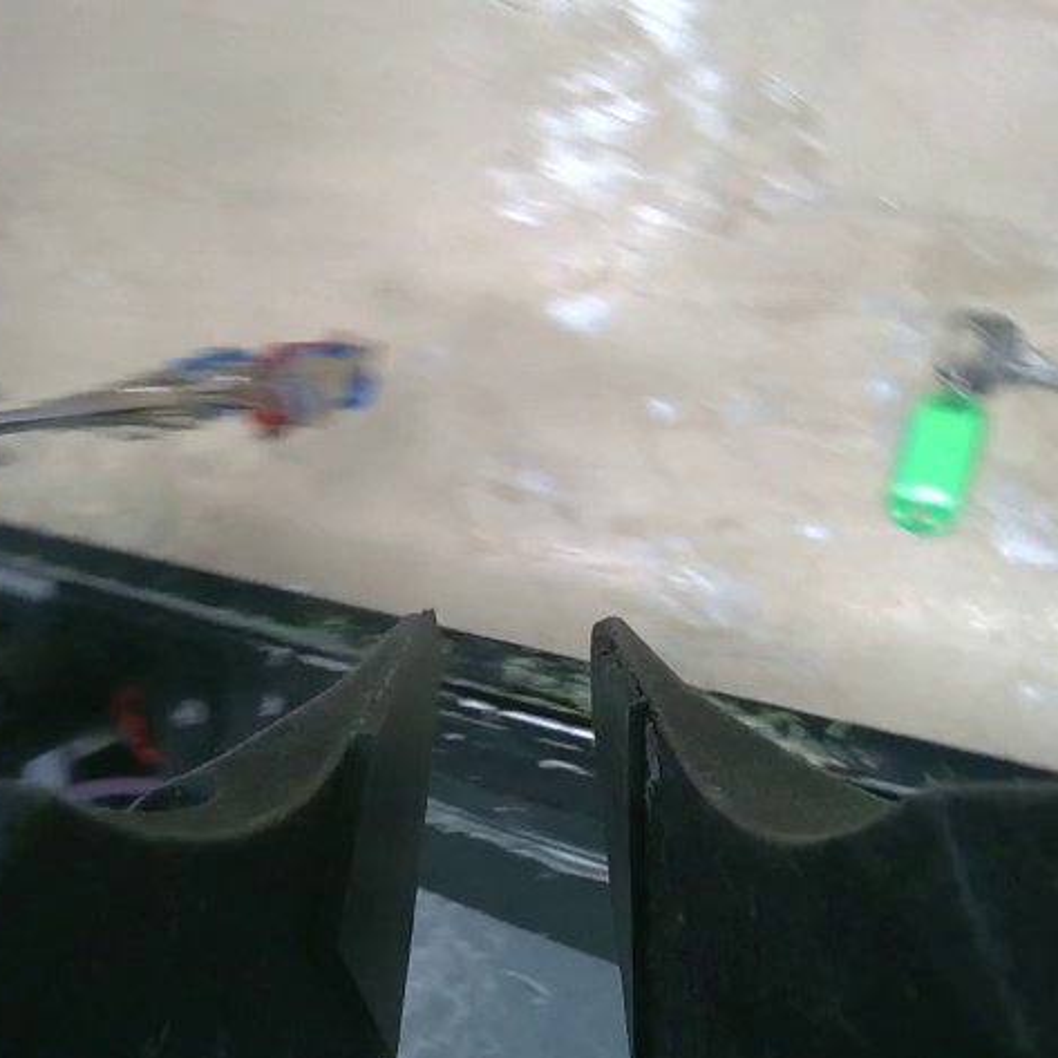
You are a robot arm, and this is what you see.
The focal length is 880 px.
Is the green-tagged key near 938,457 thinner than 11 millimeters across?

nope

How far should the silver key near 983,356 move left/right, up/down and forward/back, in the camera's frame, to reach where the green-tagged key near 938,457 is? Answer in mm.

left by 9 millimeters; down by 31 millimeters; forward by 11 millimeters

